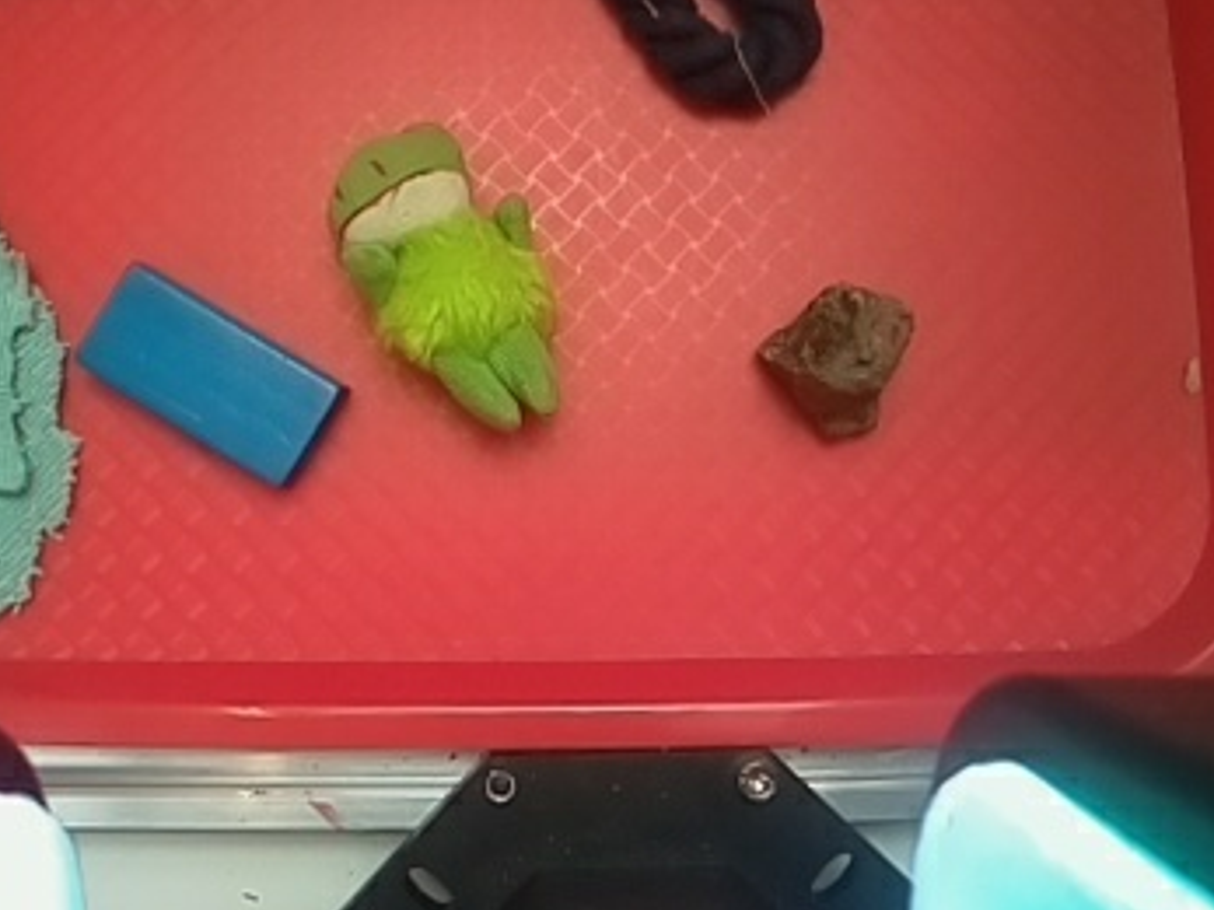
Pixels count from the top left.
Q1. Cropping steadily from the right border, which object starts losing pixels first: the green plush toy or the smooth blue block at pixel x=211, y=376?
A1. The green plush toy.

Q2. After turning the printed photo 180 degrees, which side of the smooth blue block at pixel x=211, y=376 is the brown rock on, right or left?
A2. Left.

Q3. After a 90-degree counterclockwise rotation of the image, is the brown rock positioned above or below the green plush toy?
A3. Above.

